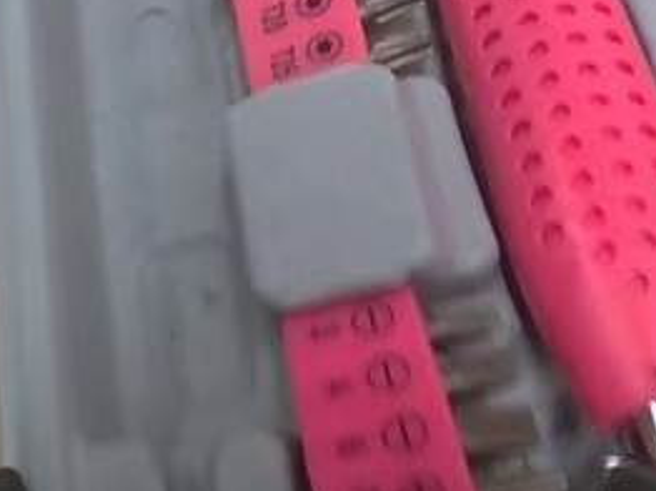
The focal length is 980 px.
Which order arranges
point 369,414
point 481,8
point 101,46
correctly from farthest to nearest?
point 101,46, point 481,8, point 369,414

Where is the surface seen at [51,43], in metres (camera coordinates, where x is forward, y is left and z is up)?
(0.147, 0.041, 0.029)

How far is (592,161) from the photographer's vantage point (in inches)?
4.50

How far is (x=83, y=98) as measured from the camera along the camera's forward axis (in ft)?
0.482

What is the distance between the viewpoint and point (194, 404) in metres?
0.120

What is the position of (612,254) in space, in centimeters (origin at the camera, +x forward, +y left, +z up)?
(11.0, -3.0, -0.1)

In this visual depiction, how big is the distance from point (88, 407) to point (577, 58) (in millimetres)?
71

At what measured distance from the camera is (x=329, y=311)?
0.114 meters

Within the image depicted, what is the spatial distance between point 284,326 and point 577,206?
3.5 centimetres

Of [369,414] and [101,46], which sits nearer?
[369,414]

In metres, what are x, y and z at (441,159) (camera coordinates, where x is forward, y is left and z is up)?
(0.123, -0.013, 0.010)

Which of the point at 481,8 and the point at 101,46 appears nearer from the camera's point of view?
the point at 481,8

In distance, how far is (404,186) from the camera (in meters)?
0.118

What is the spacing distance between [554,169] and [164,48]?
6.4 cm

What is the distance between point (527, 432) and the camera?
0.110 metres

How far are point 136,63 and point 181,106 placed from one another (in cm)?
1.2

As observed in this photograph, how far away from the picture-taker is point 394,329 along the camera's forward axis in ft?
0.367

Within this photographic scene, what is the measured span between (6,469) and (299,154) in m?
0.051

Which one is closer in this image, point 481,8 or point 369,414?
point 369,414

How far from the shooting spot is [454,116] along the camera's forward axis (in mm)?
127

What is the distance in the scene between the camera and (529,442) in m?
0.110

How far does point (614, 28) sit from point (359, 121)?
3.2cm

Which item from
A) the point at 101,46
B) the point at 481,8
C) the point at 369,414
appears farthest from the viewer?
the point at 101,46
